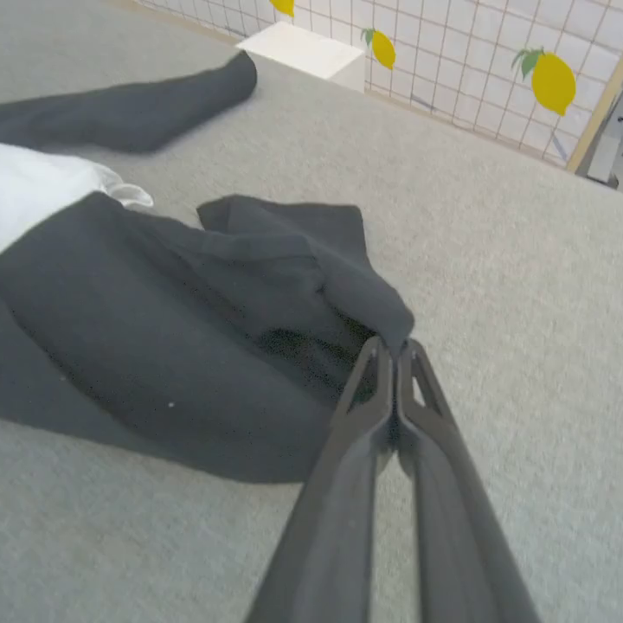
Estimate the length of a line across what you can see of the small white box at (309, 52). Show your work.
True size ≈ 24.5 cm
Opposite edges: (257, 33), (364, 72)
Apparent size = √((364 - 257)² + (72 - 33)²) = 114 px
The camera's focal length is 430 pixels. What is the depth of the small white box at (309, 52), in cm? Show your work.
Distance = focal length · true size / apparent size = 430 · 24.5 / 114 = 92.4 cm
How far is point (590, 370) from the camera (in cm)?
23.5
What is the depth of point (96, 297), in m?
0.186
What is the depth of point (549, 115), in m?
0.784
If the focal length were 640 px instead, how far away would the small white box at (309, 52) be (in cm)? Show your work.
Distance = focal length · true size / apparent size = 640 · 24.5 / 114 = 137.5 cm
